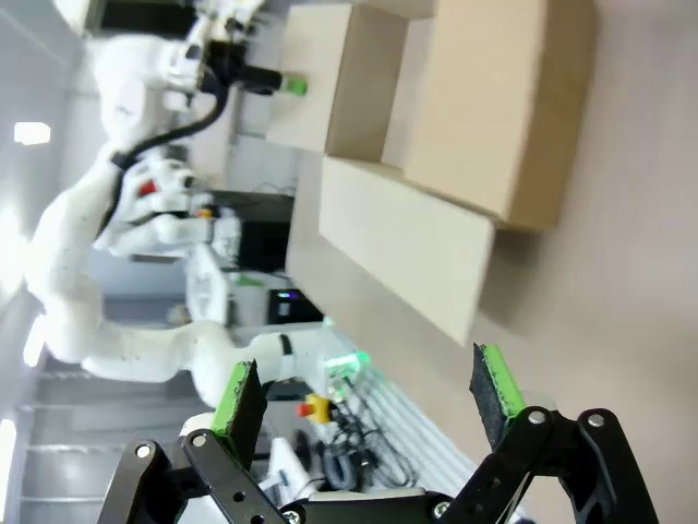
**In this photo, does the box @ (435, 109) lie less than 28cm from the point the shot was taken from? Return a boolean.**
false

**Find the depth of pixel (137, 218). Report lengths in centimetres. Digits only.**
167.5

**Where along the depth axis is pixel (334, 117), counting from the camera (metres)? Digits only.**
0.558

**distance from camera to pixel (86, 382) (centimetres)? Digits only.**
319.7

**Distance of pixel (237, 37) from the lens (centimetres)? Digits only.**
52.9

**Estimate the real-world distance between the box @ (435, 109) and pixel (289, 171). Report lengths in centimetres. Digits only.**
261.4

